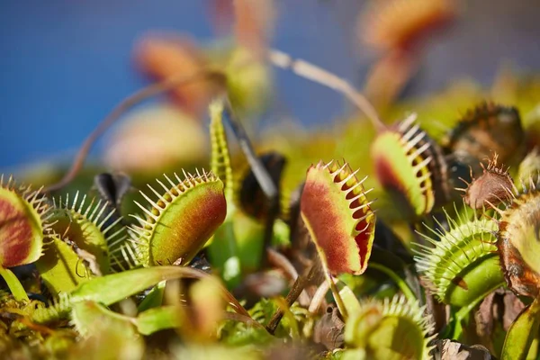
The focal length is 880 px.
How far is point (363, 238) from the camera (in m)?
0.173
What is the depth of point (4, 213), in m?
0.174
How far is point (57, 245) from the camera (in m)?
0.180
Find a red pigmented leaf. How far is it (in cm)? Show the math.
Pixel: (338, 217)
Opposite edges: (321, 162), (355, 274)
Apparent size = √((355 - 321)² + (274 - 162)²) = 117 px
Real size ≈ 2.3 cm
Depth = focal length × real size / apparent size = 880 × 2.3 / 117 = 17.3 cm
